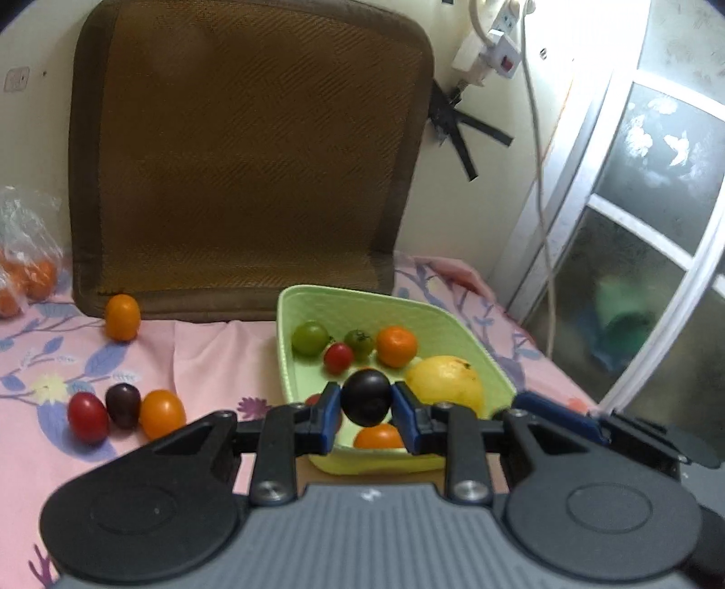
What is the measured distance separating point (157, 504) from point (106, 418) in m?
0.151

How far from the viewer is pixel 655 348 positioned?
13.62 inches

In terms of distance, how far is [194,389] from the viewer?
198 millimetres

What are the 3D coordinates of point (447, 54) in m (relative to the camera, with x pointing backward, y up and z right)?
(-0.309, 0.307, 0.093)

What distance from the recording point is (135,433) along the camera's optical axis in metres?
0.157

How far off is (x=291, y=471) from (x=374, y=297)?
0.245 m

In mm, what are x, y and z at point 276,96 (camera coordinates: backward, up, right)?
(-257, 198, -86)

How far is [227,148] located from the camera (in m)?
0.266

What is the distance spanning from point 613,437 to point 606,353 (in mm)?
431

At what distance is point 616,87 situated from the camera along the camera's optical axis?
37.2 centimetres

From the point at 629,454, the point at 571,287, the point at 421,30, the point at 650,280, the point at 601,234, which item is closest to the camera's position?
the point at 629,454

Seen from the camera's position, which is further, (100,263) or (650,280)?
(650,280)

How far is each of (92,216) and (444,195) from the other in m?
0.433

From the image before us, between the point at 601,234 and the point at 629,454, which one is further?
the point at 601,234

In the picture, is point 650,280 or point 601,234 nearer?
point 650,280

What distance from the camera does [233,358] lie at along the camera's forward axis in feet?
0.795

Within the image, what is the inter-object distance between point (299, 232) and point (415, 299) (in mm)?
167

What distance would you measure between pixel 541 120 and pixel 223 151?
48.2cm

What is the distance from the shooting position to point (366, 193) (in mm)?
364

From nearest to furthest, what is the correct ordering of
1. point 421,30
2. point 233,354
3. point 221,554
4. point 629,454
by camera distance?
point 221,554
point 629,454
point 233,354
point 421,30

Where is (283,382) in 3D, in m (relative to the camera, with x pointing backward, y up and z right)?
(-0.173, -0.038, -0.046)

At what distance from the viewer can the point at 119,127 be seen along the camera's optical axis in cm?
20.3

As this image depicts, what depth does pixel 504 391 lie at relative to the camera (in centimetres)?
23.9
